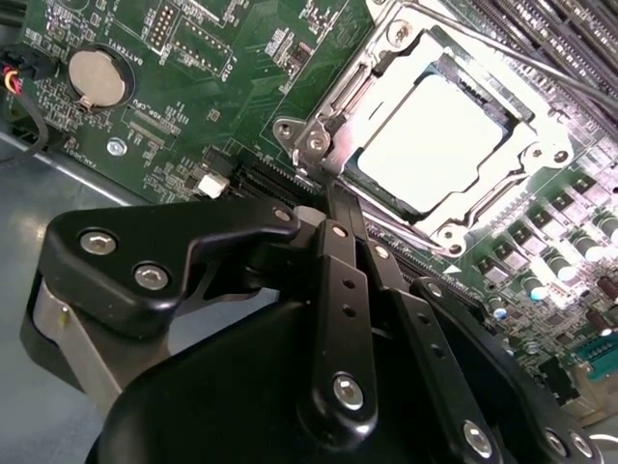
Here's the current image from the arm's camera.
The cpu at [439, 144] — depth?
Answer:
14.2 cm.
Pixel [465, 178] — depth?
Answer:
15.0 cm.
Pixel [146, 302] — depth?
Answer:
6.7 cm.
Pixel [305, 128] — depth?
Answer:
14.4 cm.
Pixel [158, 148] — depth?
Answer:
15.6 cm.
Pixel [395, 96] — depth?
Answer:
13.4 cm.
What's the distance to pixel [464, 239] from the camera position?
Answer:
17.3 cm.
